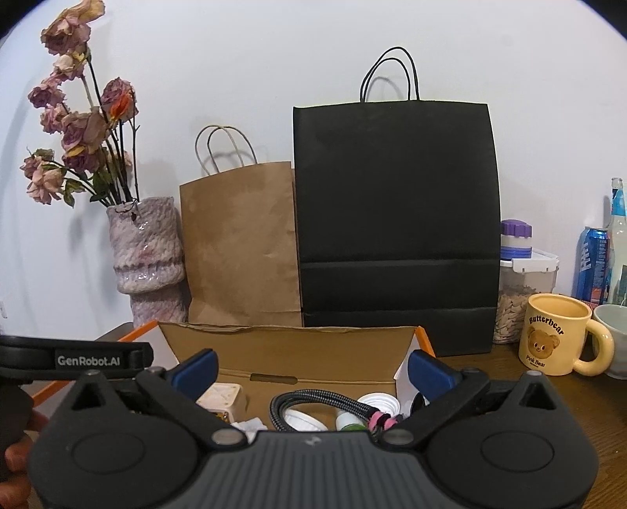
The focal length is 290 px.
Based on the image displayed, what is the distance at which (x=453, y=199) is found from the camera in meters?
0.307

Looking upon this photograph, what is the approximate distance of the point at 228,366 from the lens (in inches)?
13.64

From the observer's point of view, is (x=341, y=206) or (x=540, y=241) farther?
(x=540, y=241)

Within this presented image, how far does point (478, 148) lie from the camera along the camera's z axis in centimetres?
28.4

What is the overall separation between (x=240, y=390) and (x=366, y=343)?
13.7 cm

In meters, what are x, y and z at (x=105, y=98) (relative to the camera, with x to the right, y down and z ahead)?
(-0.282, -0.249, 0.255)

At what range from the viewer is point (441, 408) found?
0.067 m

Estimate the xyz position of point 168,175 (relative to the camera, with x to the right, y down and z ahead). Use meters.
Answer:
(-0.280, -0.206, 0.481)

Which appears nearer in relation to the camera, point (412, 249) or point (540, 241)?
point (412, 249)

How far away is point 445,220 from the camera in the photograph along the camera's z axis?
0.315m

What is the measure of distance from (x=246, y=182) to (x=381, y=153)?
20.2cm

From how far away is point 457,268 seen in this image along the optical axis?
1.068ft

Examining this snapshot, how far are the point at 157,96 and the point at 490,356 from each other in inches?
29.30

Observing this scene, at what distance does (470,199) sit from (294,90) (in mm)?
327

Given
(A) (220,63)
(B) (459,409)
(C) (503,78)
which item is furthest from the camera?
(A) (220,63)

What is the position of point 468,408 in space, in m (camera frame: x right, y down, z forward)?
(0.044, 0.036, 0.069)

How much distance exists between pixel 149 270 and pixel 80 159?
214mm

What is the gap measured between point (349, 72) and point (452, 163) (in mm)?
243

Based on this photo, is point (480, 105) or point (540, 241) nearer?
point (480, 105)

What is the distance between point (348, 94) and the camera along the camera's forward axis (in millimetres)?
394

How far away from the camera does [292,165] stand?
1.441ft

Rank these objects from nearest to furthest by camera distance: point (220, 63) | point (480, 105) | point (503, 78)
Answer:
point (480, 105) < point (503, 78) < point (220, 63)

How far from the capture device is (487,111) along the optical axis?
0.268 metres
